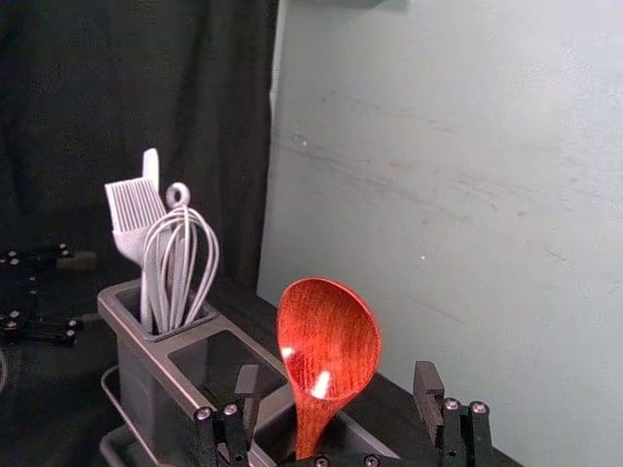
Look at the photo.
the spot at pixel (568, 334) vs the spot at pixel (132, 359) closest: the spot at pixel (132, 359)
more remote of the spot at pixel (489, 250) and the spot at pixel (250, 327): the spot at pixel (489, 250)
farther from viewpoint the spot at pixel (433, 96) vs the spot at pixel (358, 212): the spot at pixel (358, 212)
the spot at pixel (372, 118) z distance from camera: 0.731 m
